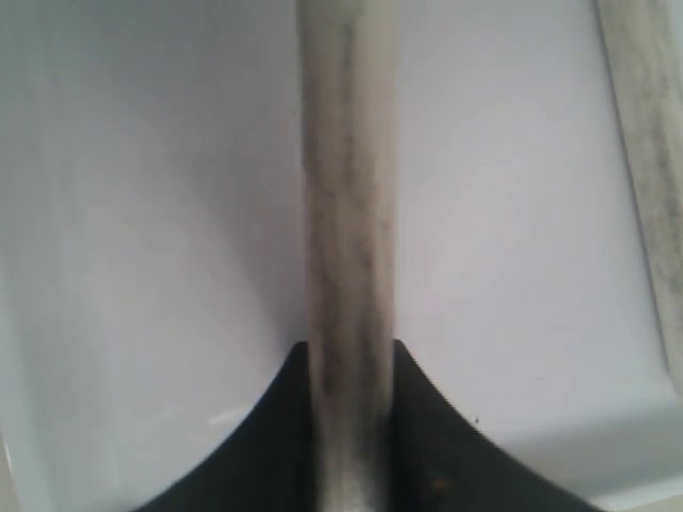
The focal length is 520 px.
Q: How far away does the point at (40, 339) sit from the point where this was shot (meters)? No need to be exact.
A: 0.12 m
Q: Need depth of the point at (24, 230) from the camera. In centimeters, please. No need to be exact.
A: 11 cm
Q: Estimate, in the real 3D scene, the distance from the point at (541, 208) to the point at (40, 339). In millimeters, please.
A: 125 mm
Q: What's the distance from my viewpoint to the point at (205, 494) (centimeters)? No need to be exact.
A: 6 cm
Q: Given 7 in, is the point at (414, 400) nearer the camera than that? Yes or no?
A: yes
